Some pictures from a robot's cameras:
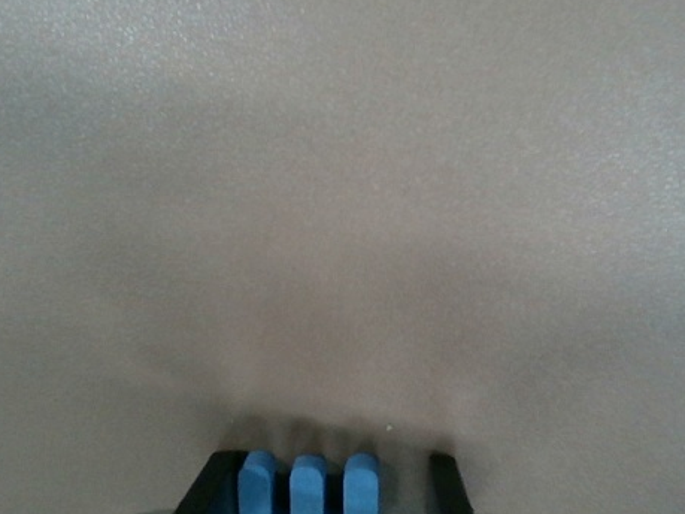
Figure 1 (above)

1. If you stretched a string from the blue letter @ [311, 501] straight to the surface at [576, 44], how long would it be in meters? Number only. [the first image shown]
0.127
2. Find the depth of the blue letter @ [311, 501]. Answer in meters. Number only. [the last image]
0.145
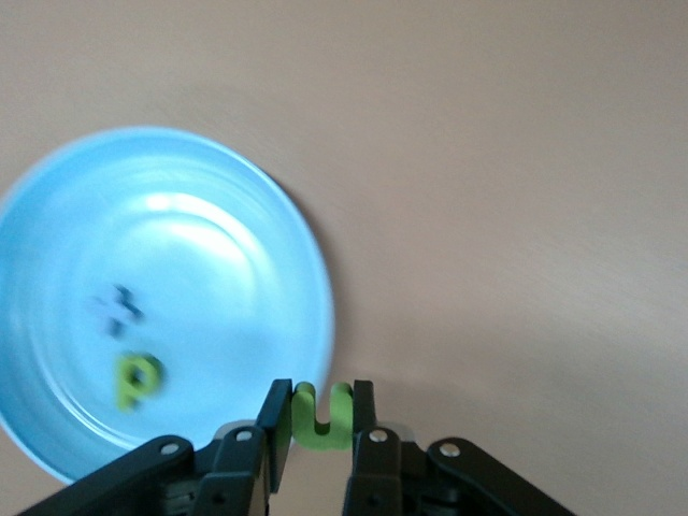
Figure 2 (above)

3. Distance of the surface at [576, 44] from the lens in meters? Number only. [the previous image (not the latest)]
0.130
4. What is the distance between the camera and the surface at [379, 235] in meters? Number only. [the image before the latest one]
0.140
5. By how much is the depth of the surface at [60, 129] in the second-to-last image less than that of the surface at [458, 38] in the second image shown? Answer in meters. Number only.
0.091
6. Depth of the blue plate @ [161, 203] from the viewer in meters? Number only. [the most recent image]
0.239
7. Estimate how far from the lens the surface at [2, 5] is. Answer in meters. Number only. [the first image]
0.138
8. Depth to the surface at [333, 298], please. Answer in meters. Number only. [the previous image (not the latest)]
0.144
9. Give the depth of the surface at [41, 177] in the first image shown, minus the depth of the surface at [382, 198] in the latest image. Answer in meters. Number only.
-0.091
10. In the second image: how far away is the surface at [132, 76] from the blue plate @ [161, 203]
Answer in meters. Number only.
0.080
